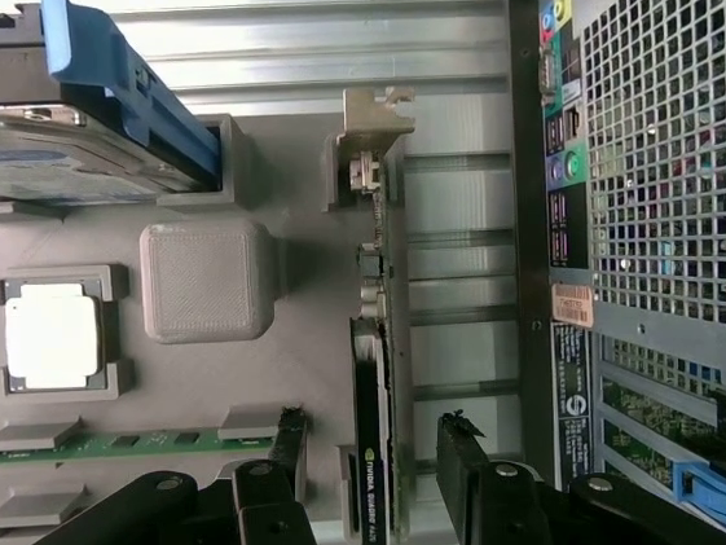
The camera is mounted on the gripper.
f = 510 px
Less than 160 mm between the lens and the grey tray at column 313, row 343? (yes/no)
no
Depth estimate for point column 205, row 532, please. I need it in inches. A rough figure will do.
It's about 4 in away.
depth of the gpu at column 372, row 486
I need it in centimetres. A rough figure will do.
The depth is 19 cm.
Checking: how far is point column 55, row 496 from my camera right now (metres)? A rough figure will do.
That's 0.25 m.
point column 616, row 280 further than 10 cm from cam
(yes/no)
yes
